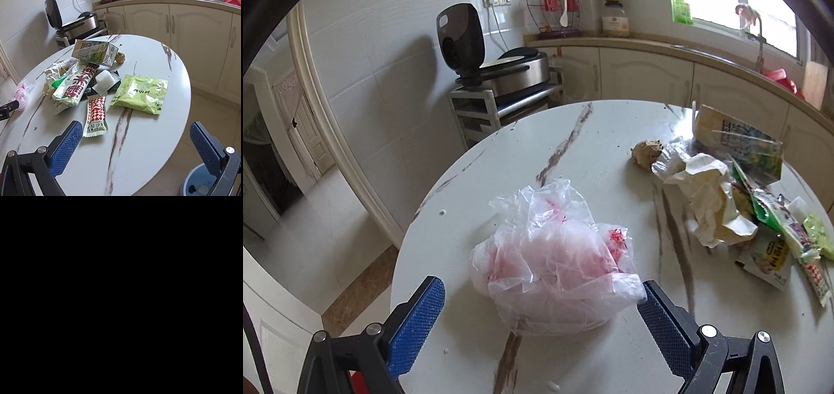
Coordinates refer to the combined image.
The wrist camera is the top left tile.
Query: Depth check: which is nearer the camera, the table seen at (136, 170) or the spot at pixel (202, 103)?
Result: the table seen at (136, 170)
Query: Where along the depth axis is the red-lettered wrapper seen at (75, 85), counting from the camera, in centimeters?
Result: 21.9 cm
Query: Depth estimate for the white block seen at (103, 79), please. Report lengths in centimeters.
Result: 22.3 cm
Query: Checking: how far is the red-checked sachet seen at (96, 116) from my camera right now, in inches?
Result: 7.5 in
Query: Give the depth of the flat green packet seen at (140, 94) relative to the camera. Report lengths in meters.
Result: 0.202 m
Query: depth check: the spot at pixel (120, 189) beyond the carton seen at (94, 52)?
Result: no
